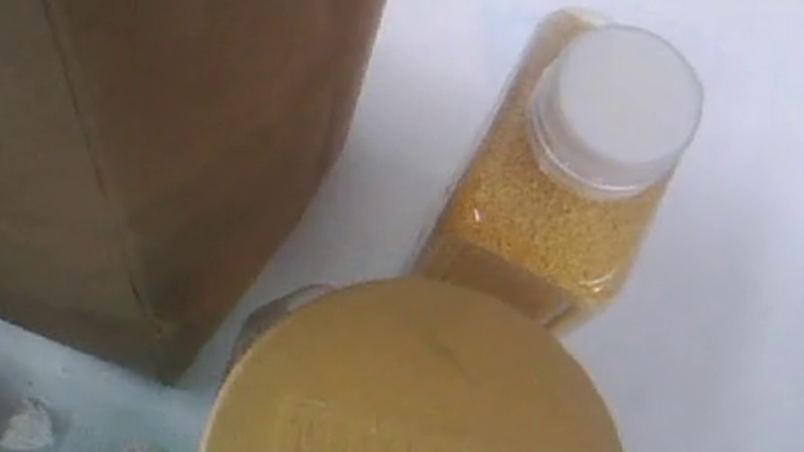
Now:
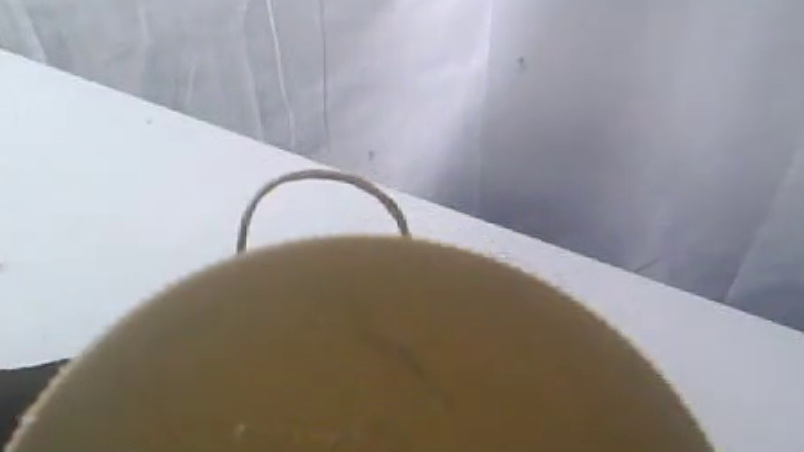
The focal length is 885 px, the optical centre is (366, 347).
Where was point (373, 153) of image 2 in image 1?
out of view
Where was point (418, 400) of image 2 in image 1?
moved
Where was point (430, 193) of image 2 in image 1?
out of view
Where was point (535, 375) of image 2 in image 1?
moved
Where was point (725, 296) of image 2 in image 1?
out of view
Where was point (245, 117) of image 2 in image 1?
out of view
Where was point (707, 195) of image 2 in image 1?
out of view
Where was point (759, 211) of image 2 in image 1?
out of view
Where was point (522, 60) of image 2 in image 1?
out of view
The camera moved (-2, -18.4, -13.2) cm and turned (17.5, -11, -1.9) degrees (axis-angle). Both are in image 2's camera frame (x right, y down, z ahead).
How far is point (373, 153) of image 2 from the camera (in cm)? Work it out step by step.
In image 1: out of view, so can't triangulate
Depth by eye: about 80.9 cm
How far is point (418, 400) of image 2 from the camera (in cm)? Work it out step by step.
In image 1: it moved, so can't triangulate
Depth by eye: about 8.0 cm
